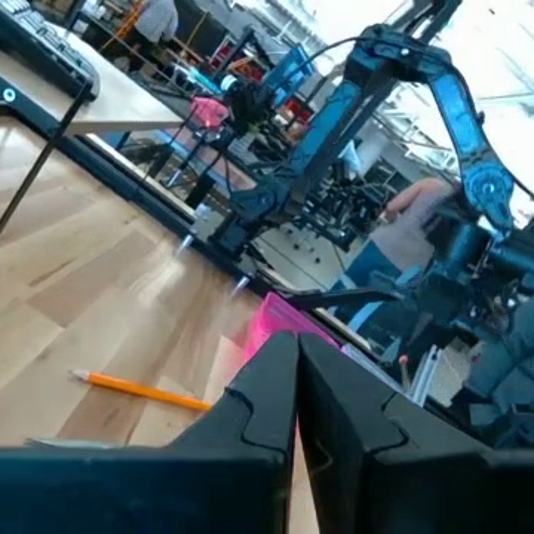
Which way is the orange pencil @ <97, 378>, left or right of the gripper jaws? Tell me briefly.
From the hand's current position, the orange pencil @ <97, 378> is to the left.

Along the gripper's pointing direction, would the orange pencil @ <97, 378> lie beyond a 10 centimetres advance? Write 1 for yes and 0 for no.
1

